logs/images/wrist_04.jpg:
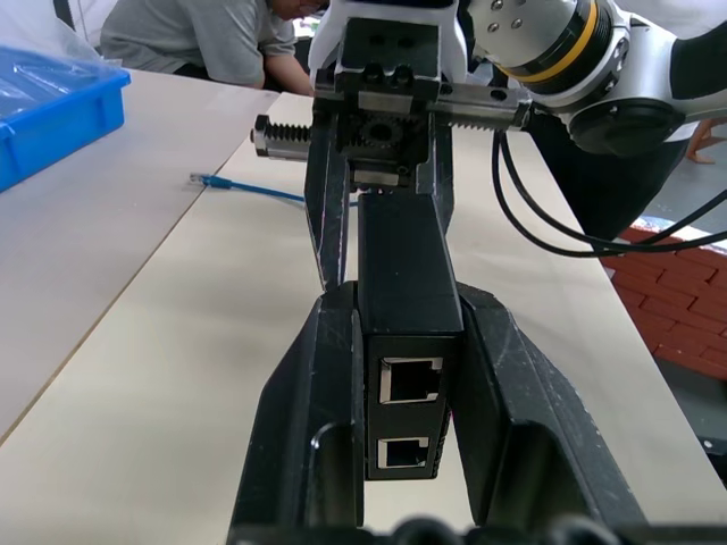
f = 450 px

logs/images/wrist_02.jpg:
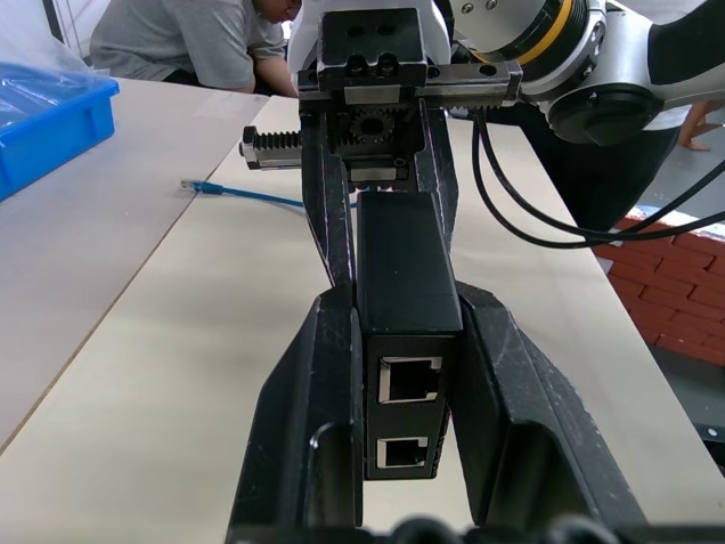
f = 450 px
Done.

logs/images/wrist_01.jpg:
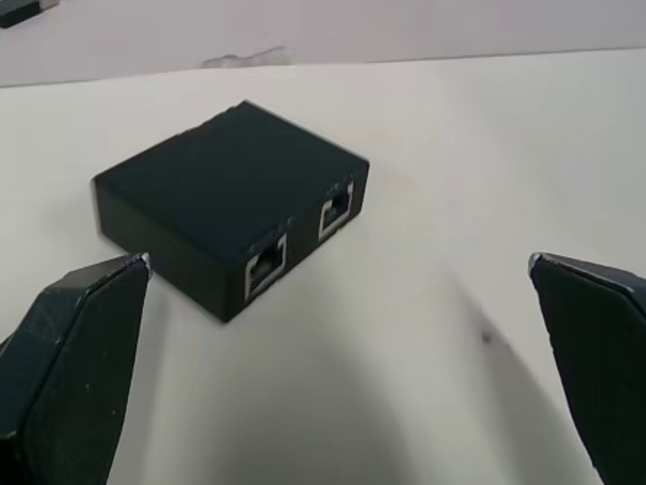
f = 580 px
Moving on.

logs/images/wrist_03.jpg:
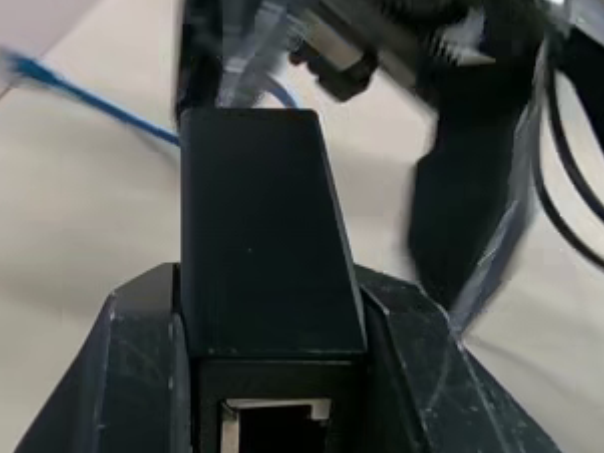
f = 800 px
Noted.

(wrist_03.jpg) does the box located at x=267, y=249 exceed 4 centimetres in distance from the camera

Yes.

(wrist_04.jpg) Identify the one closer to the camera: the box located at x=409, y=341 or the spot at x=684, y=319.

The box located at x=409, y=341.

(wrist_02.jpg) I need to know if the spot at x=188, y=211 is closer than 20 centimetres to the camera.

No.

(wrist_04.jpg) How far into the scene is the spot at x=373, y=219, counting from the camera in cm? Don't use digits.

Ten centimetres.

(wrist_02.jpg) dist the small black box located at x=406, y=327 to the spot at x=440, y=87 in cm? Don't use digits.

Nine centimetres.

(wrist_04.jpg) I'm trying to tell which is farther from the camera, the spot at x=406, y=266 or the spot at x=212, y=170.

The spot at x=212, y=170.

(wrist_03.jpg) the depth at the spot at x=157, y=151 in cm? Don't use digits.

Forty-two centimetres.

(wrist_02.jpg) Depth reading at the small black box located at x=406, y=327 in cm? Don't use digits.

Seven centimetres.

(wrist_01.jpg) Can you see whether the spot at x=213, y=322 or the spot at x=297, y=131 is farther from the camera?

The spot at x=297, y=131.

